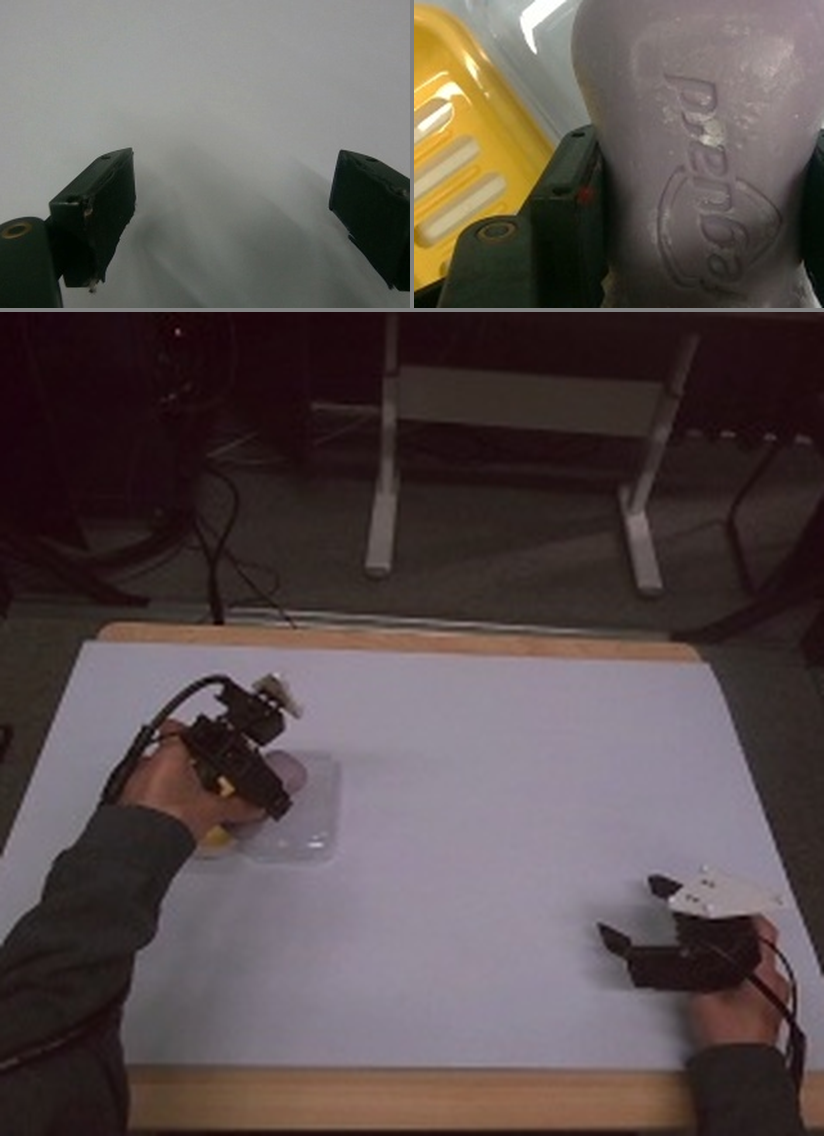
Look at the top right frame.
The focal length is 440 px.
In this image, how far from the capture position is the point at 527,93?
0.179 metres

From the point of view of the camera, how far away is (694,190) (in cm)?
7.7

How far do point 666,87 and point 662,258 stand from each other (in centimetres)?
3.1

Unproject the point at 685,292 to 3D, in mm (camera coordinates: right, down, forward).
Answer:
(12, 25, 80)

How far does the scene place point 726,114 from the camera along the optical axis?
0.075 meters

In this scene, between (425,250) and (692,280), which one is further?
(425,250)

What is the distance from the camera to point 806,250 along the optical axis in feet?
0.275

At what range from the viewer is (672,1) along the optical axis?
0.077 meters

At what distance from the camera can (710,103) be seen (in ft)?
0.247

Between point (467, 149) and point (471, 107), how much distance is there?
0.053 feet

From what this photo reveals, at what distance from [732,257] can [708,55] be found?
3.6cm

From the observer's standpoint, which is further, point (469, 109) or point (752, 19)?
point (469, 109)

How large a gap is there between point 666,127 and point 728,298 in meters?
0.033

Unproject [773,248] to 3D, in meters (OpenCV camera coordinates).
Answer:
(0.028, 0.017, 0.078)

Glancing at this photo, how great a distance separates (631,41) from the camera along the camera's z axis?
0.251ft

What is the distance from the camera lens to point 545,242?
0.246ft

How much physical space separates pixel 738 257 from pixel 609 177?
28 millimetres

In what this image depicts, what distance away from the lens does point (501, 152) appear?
0.559 ft

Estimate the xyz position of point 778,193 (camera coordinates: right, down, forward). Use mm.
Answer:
(29, 7, 78)

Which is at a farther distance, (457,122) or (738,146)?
(457,122)

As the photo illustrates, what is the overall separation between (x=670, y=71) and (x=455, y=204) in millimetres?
128
